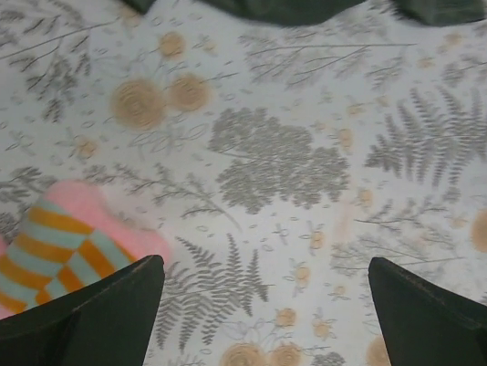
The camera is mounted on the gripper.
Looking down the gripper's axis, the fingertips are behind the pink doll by 6 centimetres.
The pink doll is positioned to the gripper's left.
